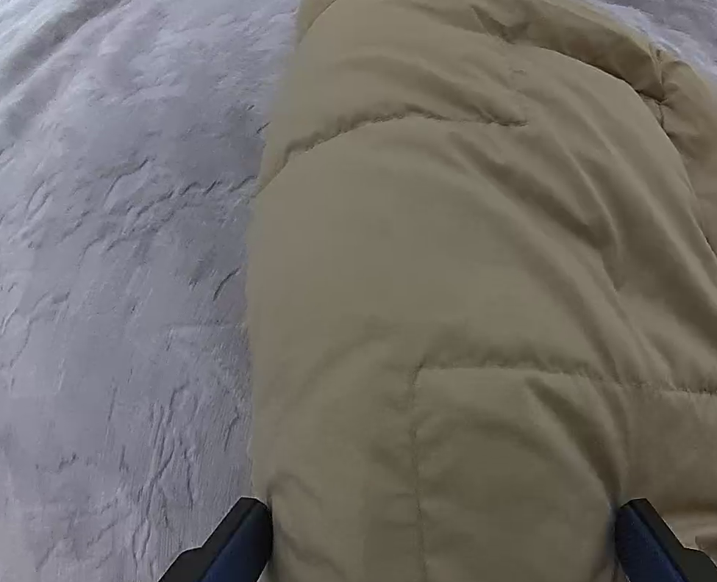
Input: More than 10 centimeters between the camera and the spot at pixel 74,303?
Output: yep
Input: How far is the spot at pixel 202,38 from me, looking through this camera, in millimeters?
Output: about 292 millimeters
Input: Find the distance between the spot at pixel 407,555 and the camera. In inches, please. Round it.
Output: about 3 inches
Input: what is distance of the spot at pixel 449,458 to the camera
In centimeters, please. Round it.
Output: about 8 centimeters
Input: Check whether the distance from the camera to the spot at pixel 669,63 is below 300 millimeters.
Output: yep
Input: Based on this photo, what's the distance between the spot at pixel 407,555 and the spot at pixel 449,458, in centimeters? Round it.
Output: about 2 centimeters
